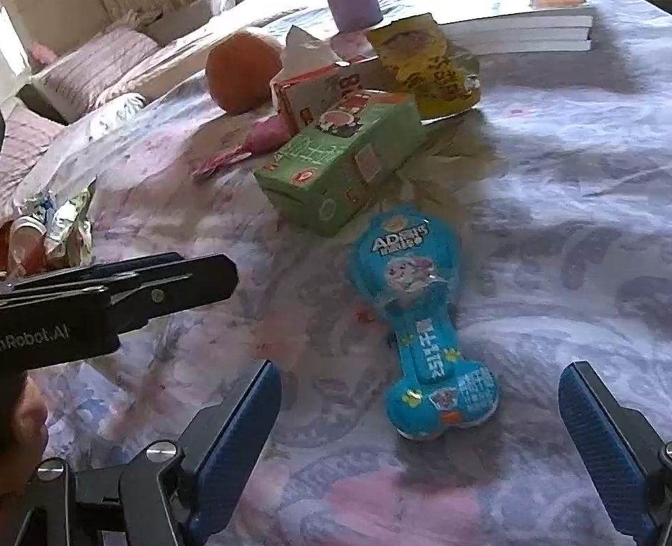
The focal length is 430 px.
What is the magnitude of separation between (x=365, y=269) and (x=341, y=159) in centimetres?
6.2

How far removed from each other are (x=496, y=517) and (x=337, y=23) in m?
0.53

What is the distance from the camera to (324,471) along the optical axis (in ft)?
0.42

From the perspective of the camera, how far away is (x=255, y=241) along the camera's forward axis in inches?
8.75

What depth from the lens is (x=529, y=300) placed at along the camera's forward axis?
0.446 ft

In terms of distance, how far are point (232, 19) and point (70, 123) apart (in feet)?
3.02

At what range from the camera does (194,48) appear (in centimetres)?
155.5

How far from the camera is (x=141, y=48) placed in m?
1.93

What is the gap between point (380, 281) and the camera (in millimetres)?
158

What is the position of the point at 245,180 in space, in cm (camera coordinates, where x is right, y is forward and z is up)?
(-6.1, 27.5, 5.9)

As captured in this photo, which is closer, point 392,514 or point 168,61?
point 392,514

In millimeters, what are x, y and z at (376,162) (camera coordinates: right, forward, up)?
(19, 210, 55)

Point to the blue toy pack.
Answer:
[421, 301]

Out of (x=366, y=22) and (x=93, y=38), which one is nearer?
(x=366, y=22)

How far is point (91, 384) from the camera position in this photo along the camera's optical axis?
200 millimetres

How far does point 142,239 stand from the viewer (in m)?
0.28

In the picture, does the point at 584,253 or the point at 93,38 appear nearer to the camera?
the point at 584,253

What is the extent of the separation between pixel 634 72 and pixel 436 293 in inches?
8.37
